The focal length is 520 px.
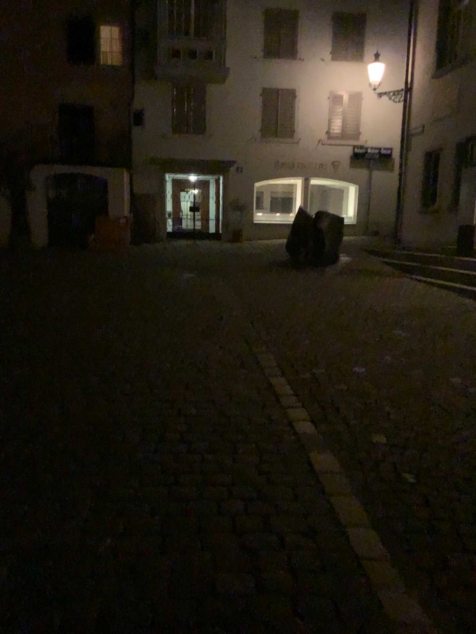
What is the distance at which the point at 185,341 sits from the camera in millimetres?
4938

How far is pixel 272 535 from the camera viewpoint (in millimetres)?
2178

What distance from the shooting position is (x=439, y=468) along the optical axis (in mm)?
2754

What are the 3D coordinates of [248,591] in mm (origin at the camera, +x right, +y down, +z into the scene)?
(38, 992, 1845)

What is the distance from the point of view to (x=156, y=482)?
251cm

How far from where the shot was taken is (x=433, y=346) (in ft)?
15.7

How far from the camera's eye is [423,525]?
2.28 metres

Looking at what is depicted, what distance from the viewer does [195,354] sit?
4.58m

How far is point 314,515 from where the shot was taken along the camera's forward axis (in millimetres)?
2328

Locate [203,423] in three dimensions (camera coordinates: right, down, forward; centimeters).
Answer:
(-21, 69, 319)

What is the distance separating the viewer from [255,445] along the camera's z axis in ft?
9.65

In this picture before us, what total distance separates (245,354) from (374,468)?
2.00 meters

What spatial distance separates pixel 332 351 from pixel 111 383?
6.42 ft

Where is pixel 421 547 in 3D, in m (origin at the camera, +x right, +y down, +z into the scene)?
(0.75, 0.96, 2.13)
